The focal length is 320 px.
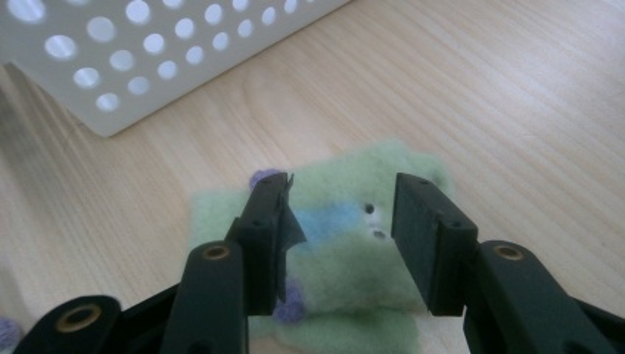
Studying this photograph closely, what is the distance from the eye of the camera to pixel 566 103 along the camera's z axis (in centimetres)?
17.7

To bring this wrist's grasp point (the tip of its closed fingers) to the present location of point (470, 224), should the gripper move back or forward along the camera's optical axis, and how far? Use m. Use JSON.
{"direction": "back", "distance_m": 0.043}

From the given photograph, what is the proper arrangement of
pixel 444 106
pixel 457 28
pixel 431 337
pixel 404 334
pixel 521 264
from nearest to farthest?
pixel 521 264 → pixel 404 334 → pixel 431 337 → pixel 444 106 → pixel 457 28

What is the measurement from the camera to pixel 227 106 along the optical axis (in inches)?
6.73

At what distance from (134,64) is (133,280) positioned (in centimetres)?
9.2

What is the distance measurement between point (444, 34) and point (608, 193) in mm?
123

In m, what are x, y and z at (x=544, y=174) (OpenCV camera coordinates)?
(0.115, -0.001, 0.157)

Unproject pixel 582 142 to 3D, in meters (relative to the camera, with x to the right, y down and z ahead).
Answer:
(0.142, -0.018, 0.166)

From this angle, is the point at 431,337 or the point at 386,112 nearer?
the point at 431,337

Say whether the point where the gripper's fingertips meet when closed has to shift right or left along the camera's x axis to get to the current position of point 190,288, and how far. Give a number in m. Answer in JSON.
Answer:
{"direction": "left", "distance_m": 0.030}

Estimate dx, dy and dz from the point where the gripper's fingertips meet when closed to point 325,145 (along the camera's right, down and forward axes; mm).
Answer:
(-2, -22, 50)

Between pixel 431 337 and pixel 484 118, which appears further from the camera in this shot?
pixel 484 118

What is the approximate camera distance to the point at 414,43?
0.20 metres

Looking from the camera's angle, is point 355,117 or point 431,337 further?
point 355,117

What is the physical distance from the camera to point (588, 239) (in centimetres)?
14.3

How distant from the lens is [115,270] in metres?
0.13

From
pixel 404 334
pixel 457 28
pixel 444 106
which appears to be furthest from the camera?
pixel 457 28

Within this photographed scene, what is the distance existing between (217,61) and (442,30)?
0.460 ft

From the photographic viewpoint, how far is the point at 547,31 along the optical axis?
0.20 m

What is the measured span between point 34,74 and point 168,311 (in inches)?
4.31

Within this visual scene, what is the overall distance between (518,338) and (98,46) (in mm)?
154

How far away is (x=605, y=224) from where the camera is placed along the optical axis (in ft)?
0.48

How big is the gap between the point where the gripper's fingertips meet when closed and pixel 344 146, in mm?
54

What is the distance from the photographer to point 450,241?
0.226 ft

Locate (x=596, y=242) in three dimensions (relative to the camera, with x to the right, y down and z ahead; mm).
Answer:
(127, 29, 142)

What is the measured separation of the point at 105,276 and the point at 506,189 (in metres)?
0.18

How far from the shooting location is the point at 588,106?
0.578 feet
